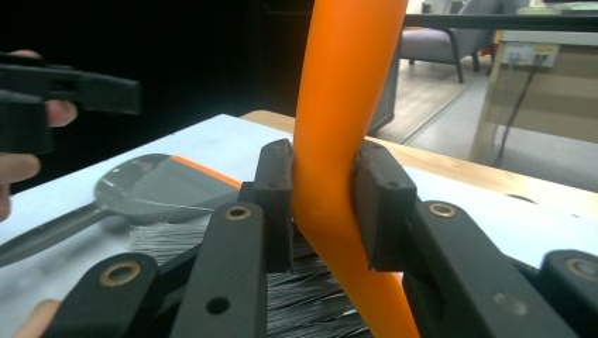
> what depth is the spot at pixel 444,104 at
Use feet. Tell me briefly.
8.4 ft or so.
> Can you tell how far the spot at pixel 580,283 is from the camera? Use feet. Tell me briefly.
Around 0.2 ft.
> the spot at pixel 40,80 or the grey chair located at 444,38 nearer to camera
Answer in a sentence.
The spot at pixel 40,80 is closer to the camera.
> Any idea how far the spot at pixel 40,80 is from the grey chair located at 444,38? Use feet. Tell me briefly.
Close to 11.5 ft.
